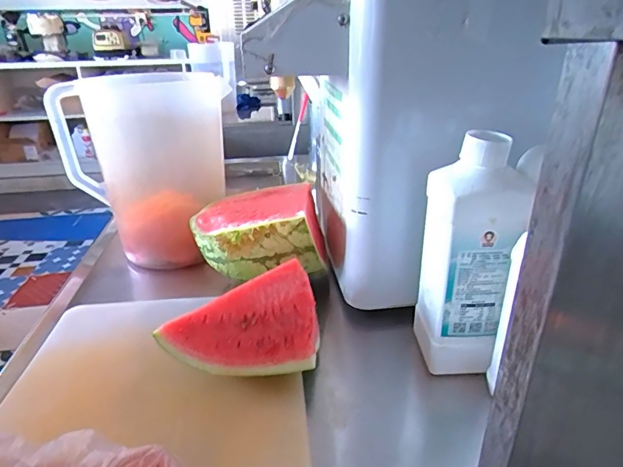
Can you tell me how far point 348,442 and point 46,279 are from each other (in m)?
2.319

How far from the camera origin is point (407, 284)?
0.511m

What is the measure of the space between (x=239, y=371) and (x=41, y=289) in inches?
93.28

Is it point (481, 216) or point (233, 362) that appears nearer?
point (481, 216)

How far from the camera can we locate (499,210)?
0.370m

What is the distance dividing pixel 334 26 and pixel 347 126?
105mm

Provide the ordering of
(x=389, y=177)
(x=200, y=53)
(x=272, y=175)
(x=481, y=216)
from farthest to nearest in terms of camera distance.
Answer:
1. (x=200, y=53)
2. (x=272, y=175)
3. (x=389, y=177)
4. (x=481, y=216)

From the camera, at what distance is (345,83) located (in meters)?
0.461

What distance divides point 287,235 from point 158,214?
249mm

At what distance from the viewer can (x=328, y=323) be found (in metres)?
0.603

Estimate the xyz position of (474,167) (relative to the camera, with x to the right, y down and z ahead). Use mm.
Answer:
(141, -57, 377)

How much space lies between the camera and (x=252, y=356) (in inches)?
16.67

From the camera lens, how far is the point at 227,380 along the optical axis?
17.45 inches

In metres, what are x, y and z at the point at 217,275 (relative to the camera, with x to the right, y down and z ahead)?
(-0.151, 0.068, 0.702)

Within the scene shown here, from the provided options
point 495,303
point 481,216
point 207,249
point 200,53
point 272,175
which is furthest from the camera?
point 200,53

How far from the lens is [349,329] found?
1.921ft

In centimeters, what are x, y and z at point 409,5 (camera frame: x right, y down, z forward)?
(11.5, -26.8, 51.3)

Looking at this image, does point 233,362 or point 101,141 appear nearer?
point 233,362

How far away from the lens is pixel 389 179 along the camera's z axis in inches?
19.34

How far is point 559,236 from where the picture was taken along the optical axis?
211 millimetres

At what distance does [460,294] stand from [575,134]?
0.769ft

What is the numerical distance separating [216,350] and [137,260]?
30.4 cm

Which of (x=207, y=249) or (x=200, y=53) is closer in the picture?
(x=207, y=249)
